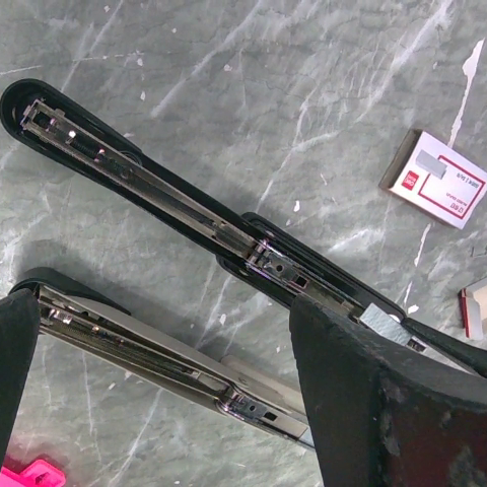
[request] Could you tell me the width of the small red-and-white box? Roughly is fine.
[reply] 0.04 m.
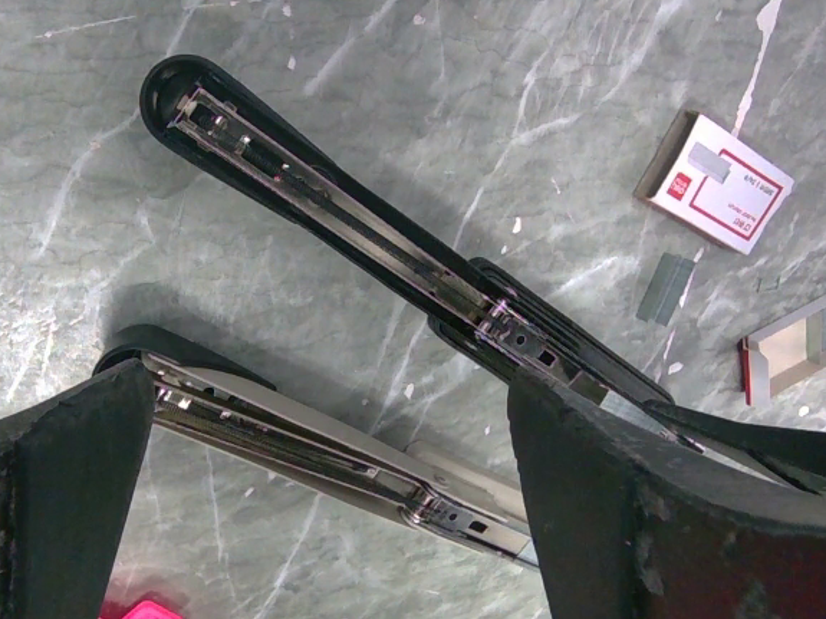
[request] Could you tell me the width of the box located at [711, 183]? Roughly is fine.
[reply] 0.04 m.
